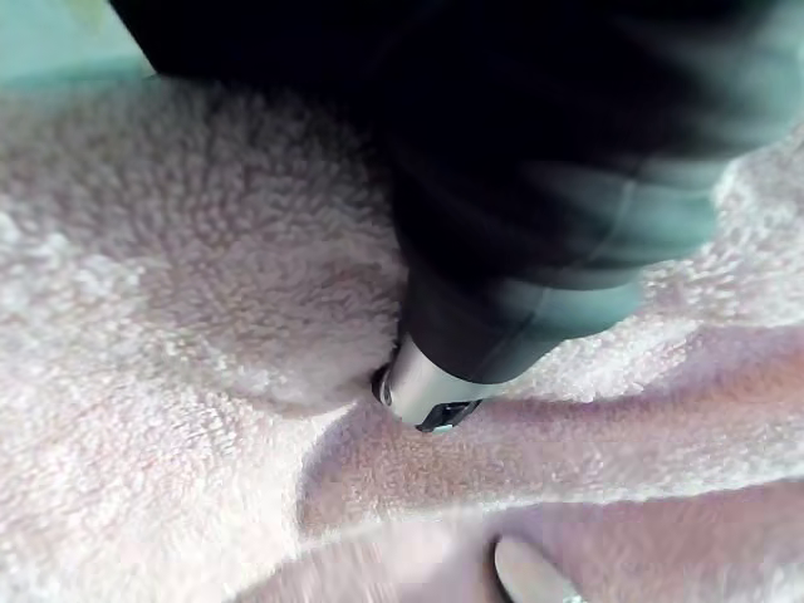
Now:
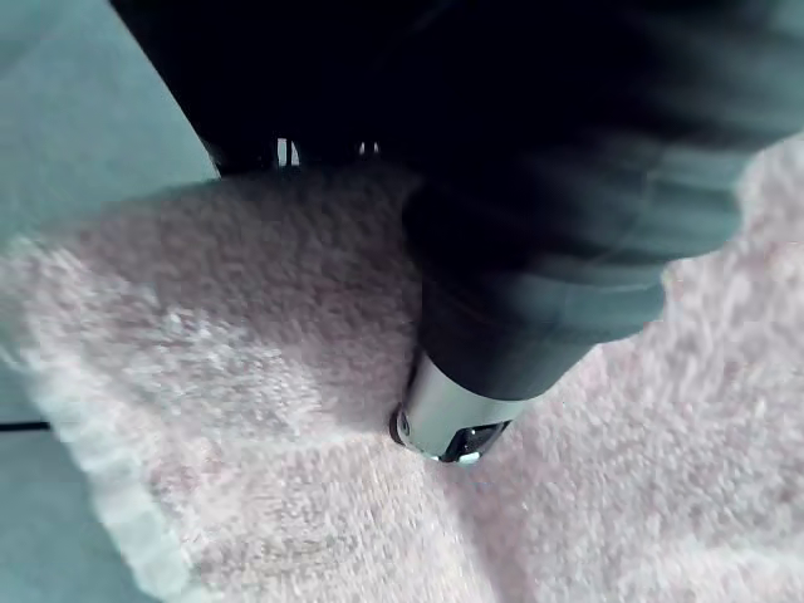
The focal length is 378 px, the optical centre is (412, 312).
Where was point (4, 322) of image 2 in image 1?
out of view
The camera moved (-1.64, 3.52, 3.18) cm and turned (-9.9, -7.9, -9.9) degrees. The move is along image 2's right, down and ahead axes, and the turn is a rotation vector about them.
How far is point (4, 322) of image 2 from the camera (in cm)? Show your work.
Same point in image 1: out of view, so can't triangulate
Depth ≈ 11.6 cm
